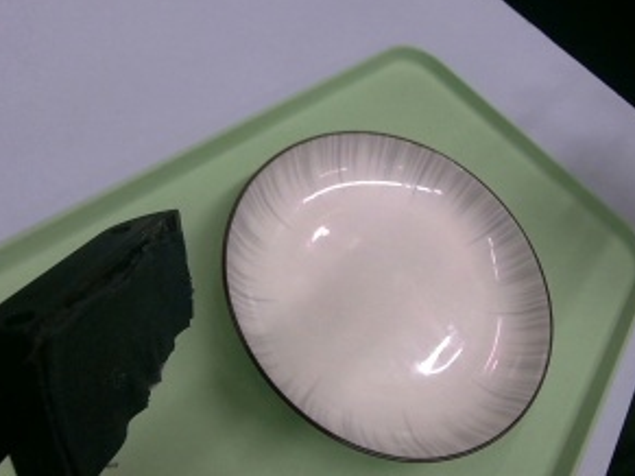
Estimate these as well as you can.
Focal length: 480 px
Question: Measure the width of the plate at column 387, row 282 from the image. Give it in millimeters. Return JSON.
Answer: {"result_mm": 177}

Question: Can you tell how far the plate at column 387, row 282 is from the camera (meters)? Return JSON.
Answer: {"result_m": 0.271}

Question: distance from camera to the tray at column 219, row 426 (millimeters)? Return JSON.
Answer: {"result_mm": 206}

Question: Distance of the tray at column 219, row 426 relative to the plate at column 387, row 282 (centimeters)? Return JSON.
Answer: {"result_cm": 11.3}

